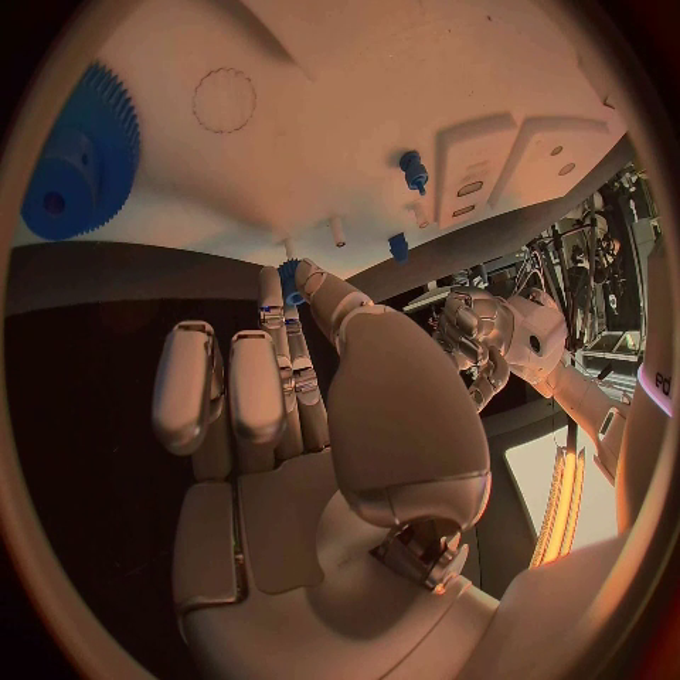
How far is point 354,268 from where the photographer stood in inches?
10.04

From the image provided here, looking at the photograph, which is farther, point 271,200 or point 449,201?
point 449,201

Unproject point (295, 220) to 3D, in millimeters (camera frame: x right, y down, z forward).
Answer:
(-28, -68, 123)

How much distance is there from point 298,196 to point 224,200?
0.04 meters

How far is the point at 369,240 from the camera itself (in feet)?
0.61

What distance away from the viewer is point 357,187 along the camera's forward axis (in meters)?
0.11

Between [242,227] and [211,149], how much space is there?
5.7 centimetres

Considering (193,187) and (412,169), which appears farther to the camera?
(412,169)

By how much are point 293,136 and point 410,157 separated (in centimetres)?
6.7

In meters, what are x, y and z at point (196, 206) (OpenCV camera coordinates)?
(-0.073, -0.056, 0.075)

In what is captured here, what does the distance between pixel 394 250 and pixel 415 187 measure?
0.10 m

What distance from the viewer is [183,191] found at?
0.06 meters

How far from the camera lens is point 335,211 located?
0.420 feet

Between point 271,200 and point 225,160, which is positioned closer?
point 225,160

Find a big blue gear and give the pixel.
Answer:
[78,157]

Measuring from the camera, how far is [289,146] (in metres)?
0.07

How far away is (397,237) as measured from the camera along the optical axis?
0.18 meters

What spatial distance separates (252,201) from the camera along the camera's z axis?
0.09 m
